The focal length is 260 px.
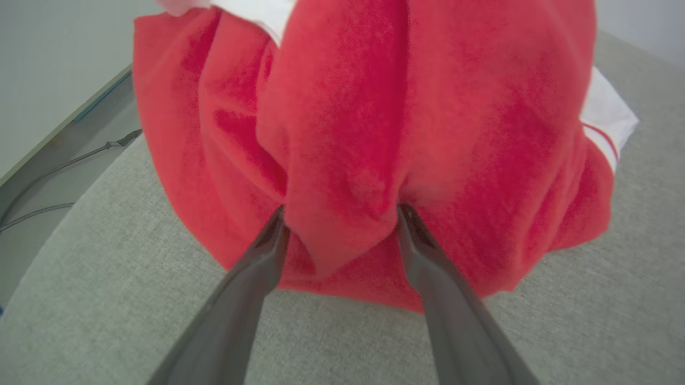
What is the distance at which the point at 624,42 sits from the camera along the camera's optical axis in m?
0.164

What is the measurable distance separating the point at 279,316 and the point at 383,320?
4.1 cm

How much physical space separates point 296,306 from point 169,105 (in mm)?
106

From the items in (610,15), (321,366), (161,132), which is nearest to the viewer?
(321,366)

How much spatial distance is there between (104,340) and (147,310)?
0.071 feet

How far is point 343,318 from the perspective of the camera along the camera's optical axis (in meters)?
0.102

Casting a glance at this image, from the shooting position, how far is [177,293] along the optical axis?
0.362 feet

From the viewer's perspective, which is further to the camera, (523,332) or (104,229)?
(104,229)

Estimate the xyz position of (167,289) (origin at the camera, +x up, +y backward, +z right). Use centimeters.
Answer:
(-4.5, -11.1, -7.5)

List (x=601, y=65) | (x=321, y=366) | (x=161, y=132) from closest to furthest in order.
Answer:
1. (x=321, y=366)
2. (x=161, y=132)
3. (x=601, y=65)

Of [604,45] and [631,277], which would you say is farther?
[604,45]

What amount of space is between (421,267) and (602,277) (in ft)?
0.291

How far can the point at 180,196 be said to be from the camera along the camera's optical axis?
0.116 m

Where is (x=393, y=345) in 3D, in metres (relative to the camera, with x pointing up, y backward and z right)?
(-0.061, -0.098, 0.020)

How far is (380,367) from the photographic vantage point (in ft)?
0.314

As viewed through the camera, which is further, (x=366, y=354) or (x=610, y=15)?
(x=610, y=15)

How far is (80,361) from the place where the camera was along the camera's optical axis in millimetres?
103

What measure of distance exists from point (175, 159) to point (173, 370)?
91 millimetres

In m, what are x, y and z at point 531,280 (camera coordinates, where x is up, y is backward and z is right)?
(-0.039, -0.104, 0.077)

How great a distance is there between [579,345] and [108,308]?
0.193 m

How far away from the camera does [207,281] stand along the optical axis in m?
0.111

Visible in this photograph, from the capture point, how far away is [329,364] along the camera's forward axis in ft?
0.318

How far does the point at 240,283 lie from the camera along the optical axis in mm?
68
